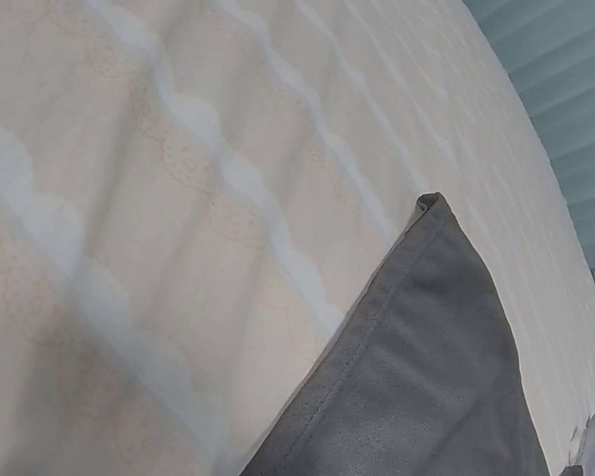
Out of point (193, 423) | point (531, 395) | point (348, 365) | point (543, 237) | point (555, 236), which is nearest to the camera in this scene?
point (193, 423)

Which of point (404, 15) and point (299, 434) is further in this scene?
point (404, 15)

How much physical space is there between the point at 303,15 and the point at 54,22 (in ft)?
0.550

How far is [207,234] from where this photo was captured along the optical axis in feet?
0.428

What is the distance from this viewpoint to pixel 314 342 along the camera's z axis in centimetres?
15.1

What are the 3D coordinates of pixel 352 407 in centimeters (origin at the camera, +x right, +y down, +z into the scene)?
(2.6, 7.3, 15.2)

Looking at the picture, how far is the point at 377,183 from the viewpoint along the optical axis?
0.225 m

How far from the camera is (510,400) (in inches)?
11.16

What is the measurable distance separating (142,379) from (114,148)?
78mm

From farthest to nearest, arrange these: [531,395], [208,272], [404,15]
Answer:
[404,15] > [531,395] > [208,272]

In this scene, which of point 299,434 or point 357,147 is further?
point 357,147

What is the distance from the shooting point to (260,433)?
0.120 meters

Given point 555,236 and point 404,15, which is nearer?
point 404,15

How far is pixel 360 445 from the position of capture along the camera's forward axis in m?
0.150

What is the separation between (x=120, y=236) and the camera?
108mm

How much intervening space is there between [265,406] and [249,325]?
0.031 m

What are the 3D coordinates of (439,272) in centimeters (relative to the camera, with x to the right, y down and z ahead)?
(9.2, 2.0, 23.5)

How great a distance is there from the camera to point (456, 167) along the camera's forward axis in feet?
1.101

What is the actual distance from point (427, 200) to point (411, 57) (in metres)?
0.187

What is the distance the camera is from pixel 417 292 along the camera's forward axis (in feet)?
0.691

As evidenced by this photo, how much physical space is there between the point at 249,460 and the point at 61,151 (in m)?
0.124

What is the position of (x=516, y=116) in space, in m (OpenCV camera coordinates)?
(0.486, -0.279, 0.777)

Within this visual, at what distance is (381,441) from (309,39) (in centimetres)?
23.6
